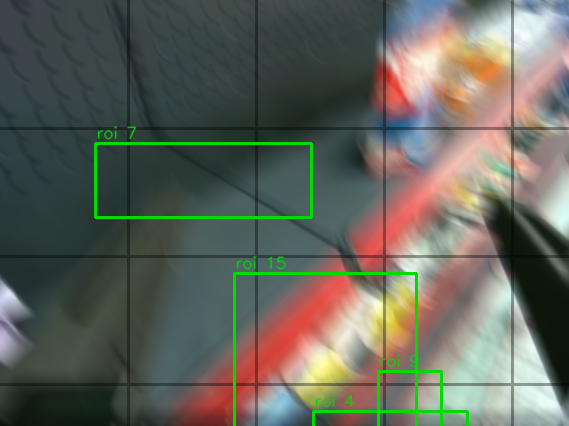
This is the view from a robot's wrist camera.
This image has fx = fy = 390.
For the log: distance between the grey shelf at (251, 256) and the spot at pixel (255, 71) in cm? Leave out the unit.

37.0

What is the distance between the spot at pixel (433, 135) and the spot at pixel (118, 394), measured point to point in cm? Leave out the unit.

46.9

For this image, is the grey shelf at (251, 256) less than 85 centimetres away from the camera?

Yep.

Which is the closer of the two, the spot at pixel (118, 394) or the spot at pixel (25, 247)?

spot at pixel (118, 394)

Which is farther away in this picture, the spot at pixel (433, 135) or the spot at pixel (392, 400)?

spot at pixel (392, 400)

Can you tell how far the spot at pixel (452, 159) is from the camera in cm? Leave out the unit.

44.5

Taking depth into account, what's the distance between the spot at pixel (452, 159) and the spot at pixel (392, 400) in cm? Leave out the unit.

80.5

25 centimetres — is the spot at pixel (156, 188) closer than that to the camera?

Nope.

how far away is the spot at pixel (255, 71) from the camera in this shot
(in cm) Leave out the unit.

61.0

